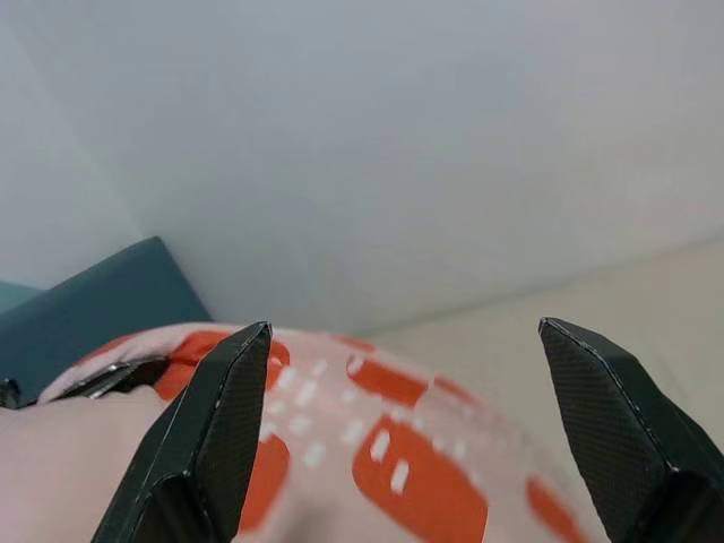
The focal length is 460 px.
- Give me the range from the camera to pixel 346,62. [inches] No need to be exact.
= 33
- Estimate how far pixel 261,33 lies from pixel 34,326 in the physical scene. [inches] No need to be exact.
= 27
- Please report the distance between the lens and pixel 328,101. [inches] No need to be exact.
= 35
- What's the distance from my viewpoint to pixel 261,33? [inches] No need to be exact.
= 33
- So how far away from us is pixel 658,182 in this picture? [inches] No need to be exact.
= 34
- How far from the camera would you say pixel 434,69 is? [inches] No need to be exact.
= 33
- Quick one: depth of pixel 427,41? [inches] No need to be exact.
= 33
- Pixel 34,326 — depth? [inches] No need to be exact.
= 33
